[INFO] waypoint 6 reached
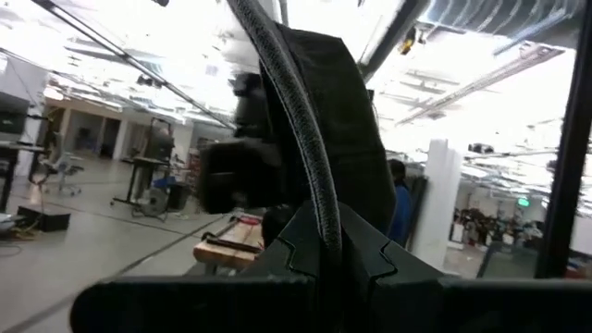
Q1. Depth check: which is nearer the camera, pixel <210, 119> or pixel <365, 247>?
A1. pixel <365, 247>

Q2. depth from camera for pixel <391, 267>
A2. approximately 0.2ft

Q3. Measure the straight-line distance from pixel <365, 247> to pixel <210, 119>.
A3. approximately 18.9ft

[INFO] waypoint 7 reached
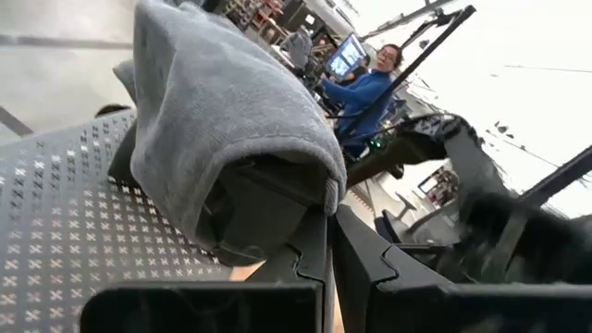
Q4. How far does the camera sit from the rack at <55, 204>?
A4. approximately 0.8ft

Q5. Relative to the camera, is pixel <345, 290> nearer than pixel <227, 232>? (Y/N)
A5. Y

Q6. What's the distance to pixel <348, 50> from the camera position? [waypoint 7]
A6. approximately 10.0ft

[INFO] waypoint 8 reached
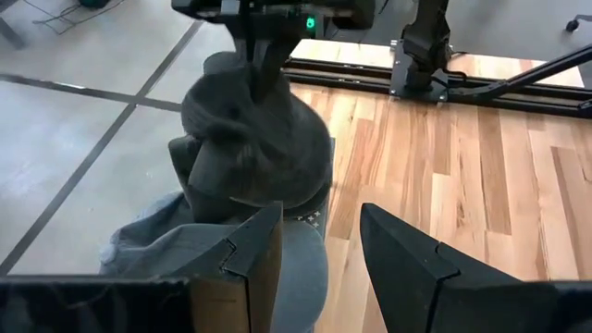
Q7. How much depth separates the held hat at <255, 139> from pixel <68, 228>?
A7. approximately 4.1ft

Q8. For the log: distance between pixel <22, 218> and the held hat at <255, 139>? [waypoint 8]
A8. approximately 6.5ft

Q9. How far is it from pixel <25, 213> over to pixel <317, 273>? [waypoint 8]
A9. approximately 6.5ft

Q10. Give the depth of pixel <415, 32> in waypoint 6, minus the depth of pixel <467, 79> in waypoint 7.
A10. -6.0ft

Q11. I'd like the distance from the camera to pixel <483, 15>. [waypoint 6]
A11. approximately 6.8ft

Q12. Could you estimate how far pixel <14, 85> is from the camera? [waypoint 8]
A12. approximately 7.4ft

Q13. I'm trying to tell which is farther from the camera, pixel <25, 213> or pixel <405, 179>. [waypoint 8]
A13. pixel <25, 213>

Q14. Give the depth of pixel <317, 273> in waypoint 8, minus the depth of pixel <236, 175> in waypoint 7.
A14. 0.7ft

